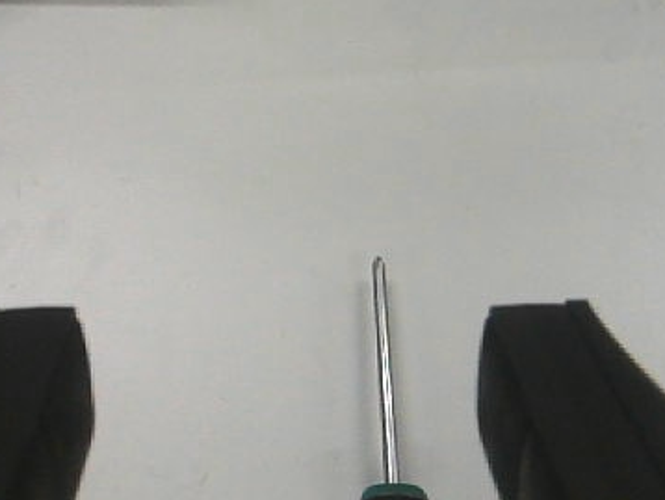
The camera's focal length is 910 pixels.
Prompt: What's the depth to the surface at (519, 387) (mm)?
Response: 96

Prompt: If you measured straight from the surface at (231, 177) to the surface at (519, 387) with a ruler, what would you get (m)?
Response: 0.359

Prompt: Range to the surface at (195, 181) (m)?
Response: 0.443

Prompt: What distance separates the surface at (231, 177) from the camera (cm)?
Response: 44.5

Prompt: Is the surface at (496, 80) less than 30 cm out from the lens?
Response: No

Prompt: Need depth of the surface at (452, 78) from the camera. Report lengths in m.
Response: 0.485

